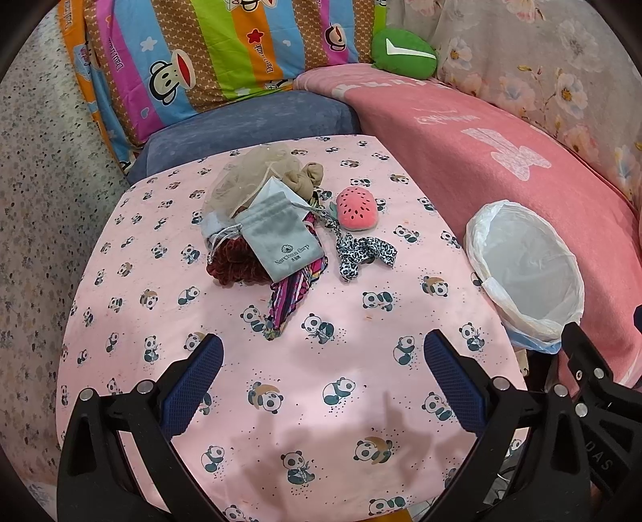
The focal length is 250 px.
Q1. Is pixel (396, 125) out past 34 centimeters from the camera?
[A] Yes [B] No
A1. A

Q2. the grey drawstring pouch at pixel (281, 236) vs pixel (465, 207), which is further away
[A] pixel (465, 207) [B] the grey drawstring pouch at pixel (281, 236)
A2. A

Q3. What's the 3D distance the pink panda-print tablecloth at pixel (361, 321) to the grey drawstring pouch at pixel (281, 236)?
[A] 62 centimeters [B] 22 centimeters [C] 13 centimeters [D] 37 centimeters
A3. C

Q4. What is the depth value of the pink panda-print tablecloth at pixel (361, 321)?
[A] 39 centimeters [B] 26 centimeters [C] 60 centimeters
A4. B

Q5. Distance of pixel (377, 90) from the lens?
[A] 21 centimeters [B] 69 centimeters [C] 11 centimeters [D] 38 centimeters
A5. B

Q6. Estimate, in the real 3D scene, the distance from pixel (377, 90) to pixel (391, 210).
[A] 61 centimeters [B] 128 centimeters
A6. A

